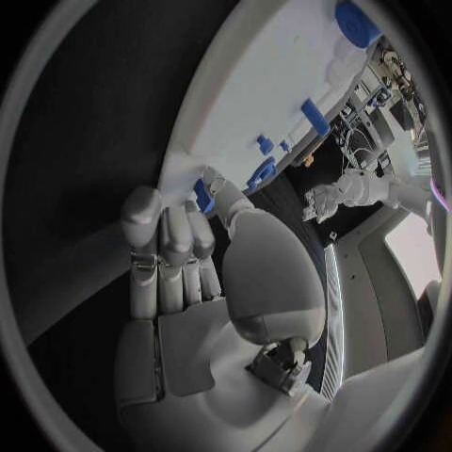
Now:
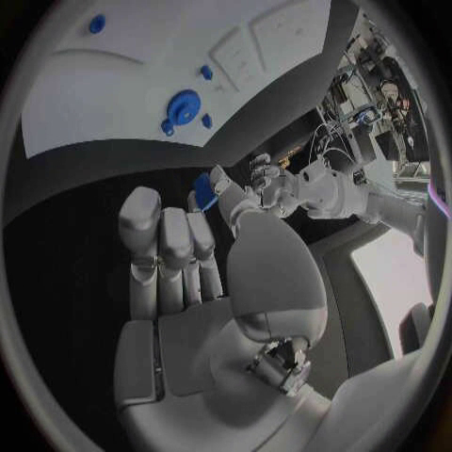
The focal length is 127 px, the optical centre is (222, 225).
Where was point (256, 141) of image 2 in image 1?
[291, 158]
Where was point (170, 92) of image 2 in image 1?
[260, 162]
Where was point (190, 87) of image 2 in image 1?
[271, 154]
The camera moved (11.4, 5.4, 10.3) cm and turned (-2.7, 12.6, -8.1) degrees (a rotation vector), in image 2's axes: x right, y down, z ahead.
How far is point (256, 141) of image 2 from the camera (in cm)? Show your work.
In image 1: (291, 158)
Lens distortion: too large to triangulate
Depth by eye ~ 56.8 cm
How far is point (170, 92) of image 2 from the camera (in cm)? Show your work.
In image 1: (260, 162)
Lens distortion: too large to triangulate
Depth by eye ~ 14.0 cm
